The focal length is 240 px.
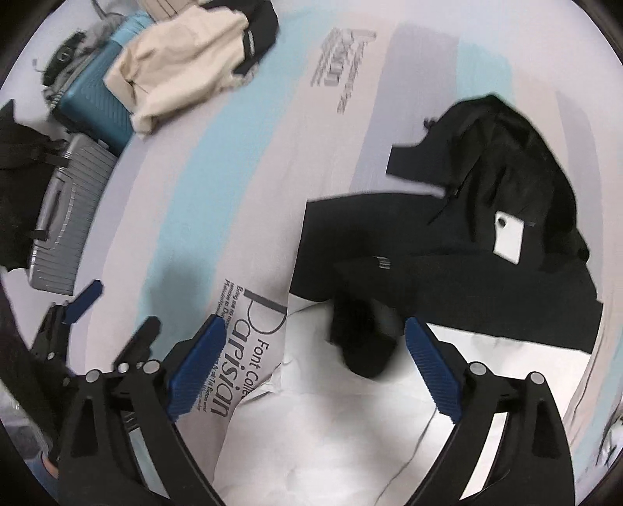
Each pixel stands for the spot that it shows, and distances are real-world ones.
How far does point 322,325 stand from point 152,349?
29.6cm

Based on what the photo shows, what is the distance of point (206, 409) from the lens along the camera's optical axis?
10.89 inches

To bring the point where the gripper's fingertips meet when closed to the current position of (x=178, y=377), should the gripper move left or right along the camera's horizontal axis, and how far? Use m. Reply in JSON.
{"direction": "left", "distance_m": 0.051}

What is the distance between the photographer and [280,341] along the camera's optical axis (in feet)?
0.96

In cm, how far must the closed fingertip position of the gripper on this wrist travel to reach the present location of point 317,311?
13.8

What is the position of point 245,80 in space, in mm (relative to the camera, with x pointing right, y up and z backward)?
(-156, 367, -397)

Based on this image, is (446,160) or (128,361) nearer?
(128,361)

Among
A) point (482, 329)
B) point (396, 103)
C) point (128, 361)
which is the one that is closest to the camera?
point (128, 361)

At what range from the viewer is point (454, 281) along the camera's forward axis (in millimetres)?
267

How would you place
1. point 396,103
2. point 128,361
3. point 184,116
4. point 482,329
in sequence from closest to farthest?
point 128,361, point 482,329, point 396,103, point 184,116

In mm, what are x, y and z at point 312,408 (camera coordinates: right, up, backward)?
(-8, -196, -258)

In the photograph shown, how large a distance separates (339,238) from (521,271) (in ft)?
0.90

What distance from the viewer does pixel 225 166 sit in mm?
363

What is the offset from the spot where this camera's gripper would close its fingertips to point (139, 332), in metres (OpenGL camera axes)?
(-0.129, -0.020, -0.001)

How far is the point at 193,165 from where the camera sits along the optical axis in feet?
1.23

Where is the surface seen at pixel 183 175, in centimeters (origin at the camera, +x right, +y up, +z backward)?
(-24.8, 14.3, -37.2)

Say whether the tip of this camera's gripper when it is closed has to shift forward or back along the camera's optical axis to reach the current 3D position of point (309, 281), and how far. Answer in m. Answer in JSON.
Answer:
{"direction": "forward", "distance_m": 0.144}

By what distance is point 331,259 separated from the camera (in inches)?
11.06

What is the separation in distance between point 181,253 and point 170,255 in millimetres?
24

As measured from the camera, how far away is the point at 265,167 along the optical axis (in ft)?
1.15

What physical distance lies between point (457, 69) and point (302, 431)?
69.0cm

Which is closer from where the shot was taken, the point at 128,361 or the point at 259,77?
the point at 128,361

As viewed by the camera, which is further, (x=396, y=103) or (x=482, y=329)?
(x=396, y=103)

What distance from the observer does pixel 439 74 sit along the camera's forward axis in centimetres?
32.9

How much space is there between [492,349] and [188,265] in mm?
462

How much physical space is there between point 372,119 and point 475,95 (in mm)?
235

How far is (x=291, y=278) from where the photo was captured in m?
0.31
